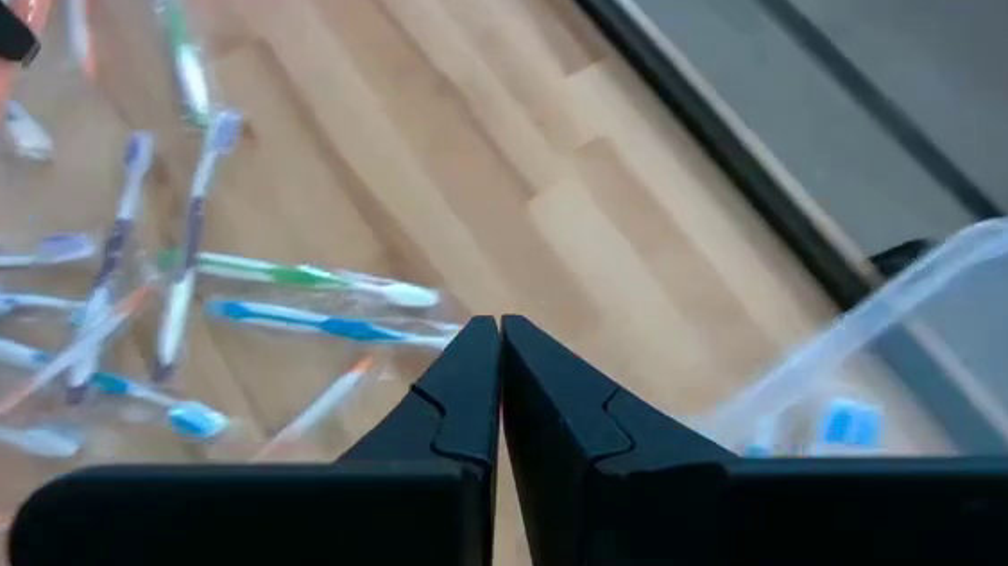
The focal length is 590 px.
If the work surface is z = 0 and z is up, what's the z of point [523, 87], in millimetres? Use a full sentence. Measured up from the work surface, point [523, 87] is at 0 mm.
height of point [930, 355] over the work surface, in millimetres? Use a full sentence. Measured up from the work surface, point [930, 355] is at 16 mm.
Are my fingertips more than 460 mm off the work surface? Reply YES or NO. NO
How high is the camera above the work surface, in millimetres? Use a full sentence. The lens's height over the work surface is 369 mm.
